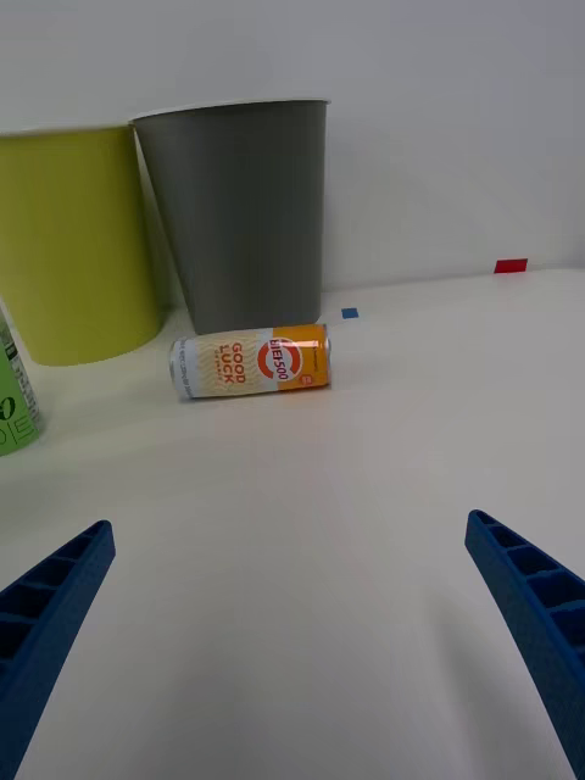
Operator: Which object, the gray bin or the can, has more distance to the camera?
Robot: the gray bin
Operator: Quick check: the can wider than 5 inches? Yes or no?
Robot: no
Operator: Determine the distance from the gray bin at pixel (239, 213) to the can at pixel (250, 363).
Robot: ~6 inches
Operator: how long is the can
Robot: ~5 inches
